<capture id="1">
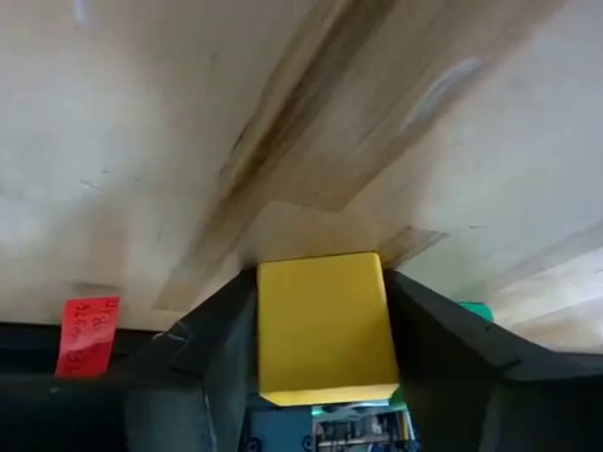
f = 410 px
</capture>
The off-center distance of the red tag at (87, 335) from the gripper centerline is 7cm left.
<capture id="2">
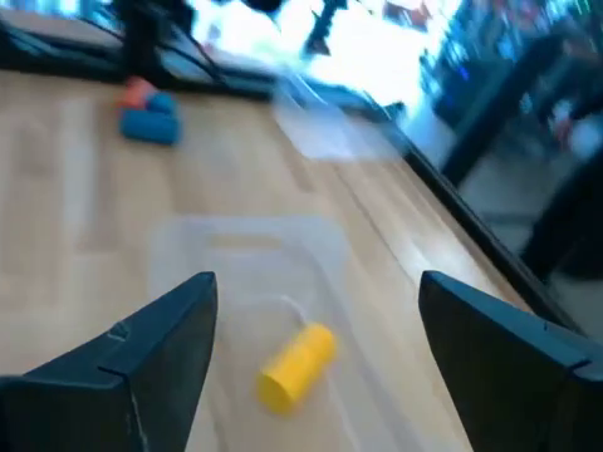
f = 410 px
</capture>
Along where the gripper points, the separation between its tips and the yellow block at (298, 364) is 12cm.
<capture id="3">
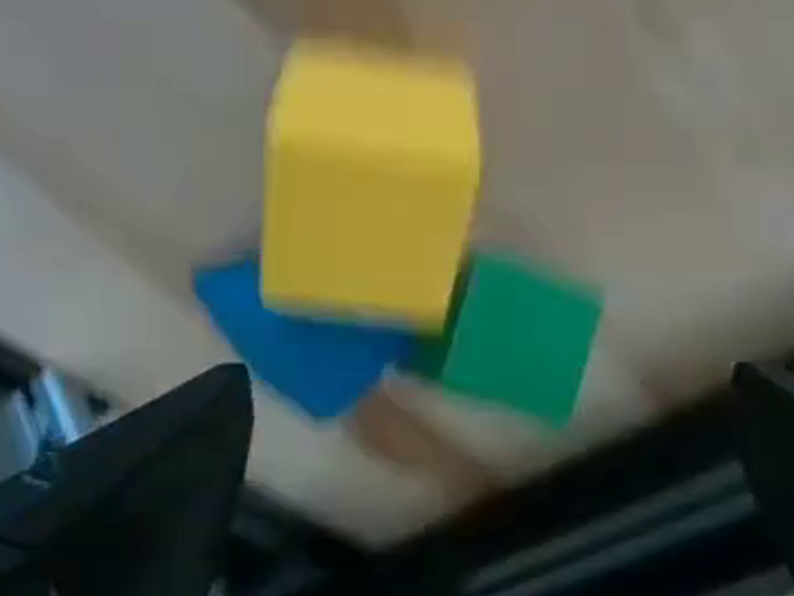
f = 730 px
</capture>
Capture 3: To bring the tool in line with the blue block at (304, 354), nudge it left.
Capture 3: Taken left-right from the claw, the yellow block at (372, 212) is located 2cm left.
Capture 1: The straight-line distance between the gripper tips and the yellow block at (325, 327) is 2cm.
